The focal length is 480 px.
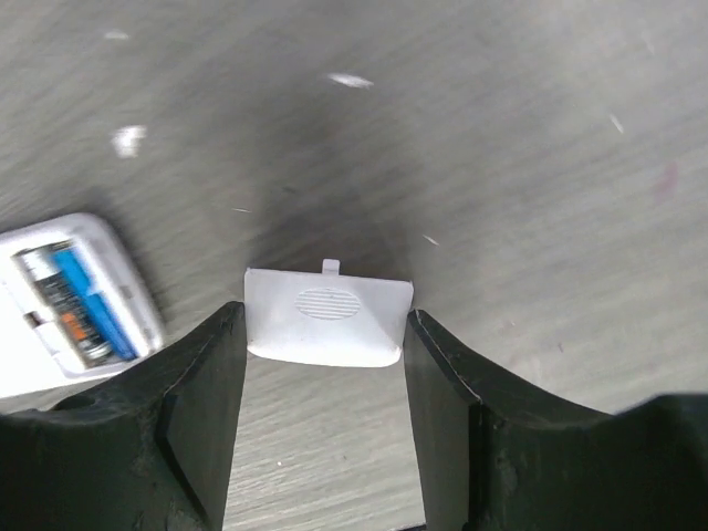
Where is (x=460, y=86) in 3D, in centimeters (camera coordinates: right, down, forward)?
(2.7, -4.6, 12.4)

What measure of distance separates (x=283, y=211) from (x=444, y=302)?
5.8 centimetres

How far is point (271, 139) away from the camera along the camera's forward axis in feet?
0.43

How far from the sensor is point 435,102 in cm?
12.6

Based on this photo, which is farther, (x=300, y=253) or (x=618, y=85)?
(x=300, y=253)

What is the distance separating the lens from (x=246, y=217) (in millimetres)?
144

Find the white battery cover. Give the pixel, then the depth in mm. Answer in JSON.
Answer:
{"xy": [328, 315], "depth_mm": 141}

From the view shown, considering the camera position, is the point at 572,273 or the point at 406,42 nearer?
the point at 406,42

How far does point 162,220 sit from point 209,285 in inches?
1.02

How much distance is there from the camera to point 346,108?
128 mm

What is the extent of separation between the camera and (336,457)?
0.19m

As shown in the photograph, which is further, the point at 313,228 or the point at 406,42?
the point at 313,228

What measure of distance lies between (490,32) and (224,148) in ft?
0.25

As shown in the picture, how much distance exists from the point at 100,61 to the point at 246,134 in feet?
0.14

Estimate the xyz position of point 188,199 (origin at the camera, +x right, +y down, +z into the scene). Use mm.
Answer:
(-50, -20, 142)

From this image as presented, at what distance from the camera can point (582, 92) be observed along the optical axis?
0.12m

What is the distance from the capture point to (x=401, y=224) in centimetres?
14.2

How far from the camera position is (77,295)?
0.478 ft
